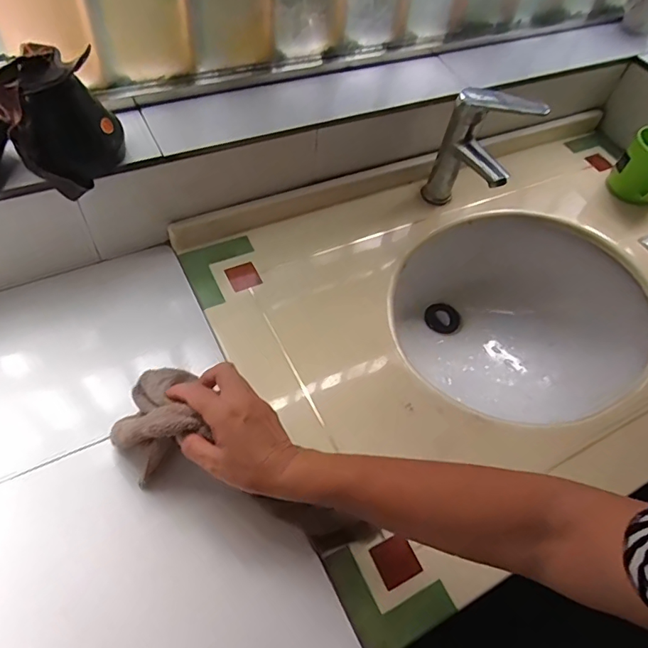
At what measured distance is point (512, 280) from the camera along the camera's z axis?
0.844 metres

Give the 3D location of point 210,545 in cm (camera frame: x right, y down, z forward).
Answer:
(-10.9, 21.2, 46.8)

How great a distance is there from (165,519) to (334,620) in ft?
0.605

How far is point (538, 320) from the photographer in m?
0.841

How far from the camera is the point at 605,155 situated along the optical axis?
0.869 metres

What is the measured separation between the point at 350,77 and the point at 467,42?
0.217 m

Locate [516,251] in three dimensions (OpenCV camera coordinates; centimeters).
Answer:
(32.1, -12.2, 81.4)

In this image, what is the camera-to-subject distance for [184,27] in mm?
568

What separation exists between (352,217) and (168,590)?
0.649 m

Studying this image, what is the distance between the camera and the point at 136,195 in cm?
65.6

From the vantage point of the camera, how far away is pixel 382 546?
0.465 m

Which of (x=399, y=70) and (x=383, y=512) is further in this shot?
(x=399, y=70)

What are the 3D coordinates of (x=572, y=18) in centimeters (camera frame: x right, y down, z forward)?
(43.1, -52.9, 84.6)

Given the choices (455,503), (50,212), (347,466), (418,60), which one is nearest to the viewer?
(455,503)

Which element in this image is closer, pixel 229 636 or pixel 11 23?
pixel 229 636

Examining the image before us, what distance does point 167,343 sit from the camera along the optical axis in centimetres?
106.1

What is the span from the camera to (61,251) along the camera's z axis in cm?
66.9

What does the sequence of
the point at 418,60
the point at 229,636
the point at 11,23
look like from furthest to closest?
the point at 418,60
the point at 11,23
the point at 229,636

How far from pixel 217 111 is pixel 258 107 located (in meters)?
0.058

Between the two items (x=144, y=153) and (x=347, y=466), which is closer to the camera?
(x=347, y=466)

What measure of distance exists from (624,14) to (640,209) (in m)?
0.333

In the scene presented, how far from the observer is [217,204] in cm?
71.3

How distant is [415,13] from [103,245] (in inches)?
20.99
